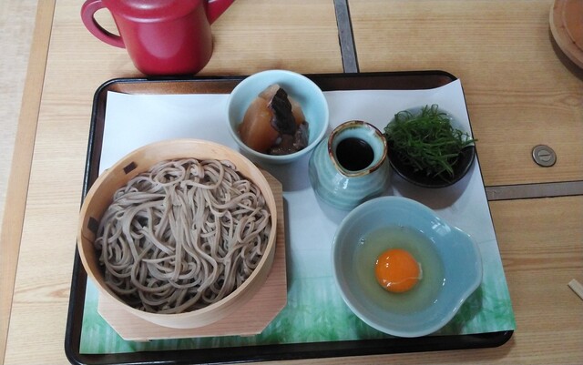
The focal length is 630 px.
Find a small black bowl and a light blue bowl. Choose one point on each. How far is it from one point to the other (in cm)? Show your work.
Small black bowl: pixel (429, 178), depth ≈ 57.2 cm
Light blue bowl: pixel (441, 246), depth ≈ 55.9 cm
Offset across the image ≈ 6.0 cm
Depth offset = 57.2 − 55.9 = 1.3 cm
Total distance = √(offset across the image² + depth offset²) = √(6.0² + 1.3²) = 6.1 cm
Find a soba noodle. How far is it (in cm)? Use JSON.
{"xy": [182, 235], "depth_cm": 54.1}
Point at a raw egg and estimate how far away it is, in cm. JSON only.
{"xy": [397, 270], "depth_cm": 55.3}
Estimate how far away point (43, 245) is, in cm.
57.1
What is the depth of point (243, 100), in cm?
60.1
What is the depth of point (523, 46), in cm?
69.6
